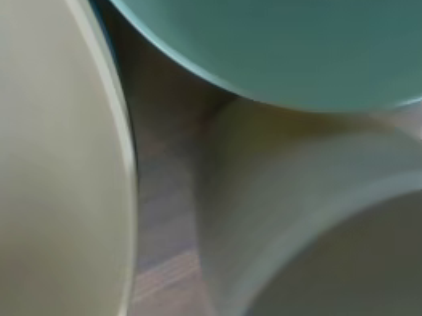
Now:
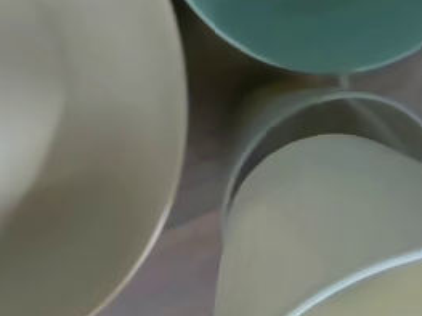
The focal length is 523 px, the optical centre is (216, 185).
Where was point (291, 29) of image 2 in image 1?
[287, 27]
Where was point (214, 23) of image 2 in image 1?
[164, 40]
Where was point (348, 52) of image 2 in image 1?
[384, 69]
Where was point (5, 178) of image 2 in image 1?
out of view
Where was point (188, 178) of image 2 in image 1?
[150, 217]
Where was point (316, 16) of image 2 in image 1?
[323, 1]
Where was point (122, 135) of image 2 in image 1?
[43, 207]
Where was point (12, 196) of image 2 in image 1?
out of view
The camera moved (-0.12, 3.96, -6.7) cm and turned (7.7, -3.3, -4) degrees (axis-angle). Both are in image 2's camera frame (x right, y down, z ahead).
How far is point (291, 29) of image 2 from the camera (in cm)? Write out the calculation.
Match in image 1: (287, 27)
Lens distortion: small
With the camera's turn undone = (287, 27) rotated by (-7.7, 3.3, 4) degrees = (324, 106)
Shift in y = 106 − 29 = 77 px
Pixels from centre = 106 − 185 = -79 px
Depth = (focal length × move down − pixels from centre × move ahead) / shift = (523 × 3.96 − (-79) × (-6.7)) / 77 = (2071.08 − 529.3) / 77 = 1541.78 / 77 = 20.0 cm
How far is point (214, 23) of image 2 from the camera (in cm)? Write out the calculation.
Match in image 1: (164, 40)
Lens distortion: small
With the camera's turn undone = (164, 40) rotated by (-7.7, 3.3, 4) degrees = (203, 112)
Shift in y = 112 − 23 = 89 px
Pixels from centre = 112 − 185 = -73 px
Depth = (focal length × move down − pixels from centre × move ahead) / shift = (523 × 3.96 − (-73) × (-6.7)) / 89 = (2071.08 − 489.1) / 89 = 1581.98 / 89 = 17.8 cm
